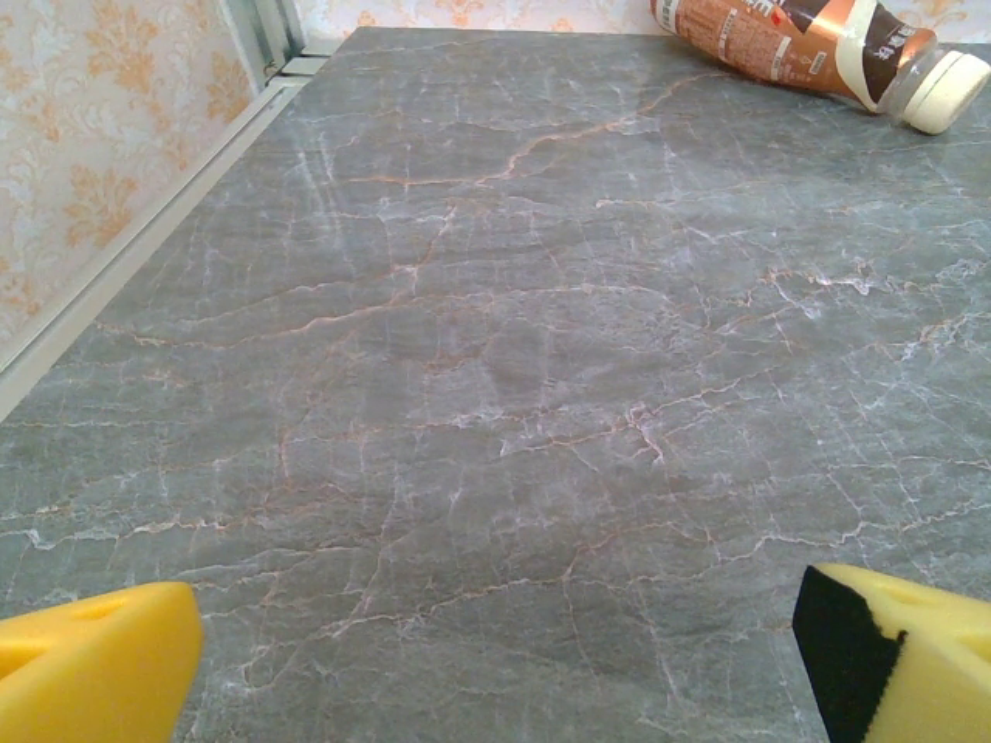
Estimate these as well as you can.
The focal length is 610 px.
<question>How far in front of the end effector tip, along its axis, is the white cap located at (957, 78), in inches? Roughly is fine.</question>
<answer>9 in</answer>
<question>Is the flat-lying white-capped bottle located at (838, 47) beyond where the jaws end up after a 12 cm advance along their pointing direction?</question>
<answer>yes</answer>
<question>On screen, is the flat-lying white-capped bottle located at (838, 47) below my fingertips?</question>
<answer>no</answer>
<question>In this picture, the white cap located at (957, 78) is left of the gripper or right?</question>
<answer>right</answer>
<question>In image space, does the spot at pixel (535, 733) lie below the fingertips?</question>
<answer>yes</answer>
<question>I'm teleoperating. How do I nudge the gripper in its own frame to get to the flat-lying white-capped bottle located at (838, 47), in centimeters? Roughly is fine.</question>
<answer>right: 16 cm, up: 9 cm, forward: 26 cm</answer>
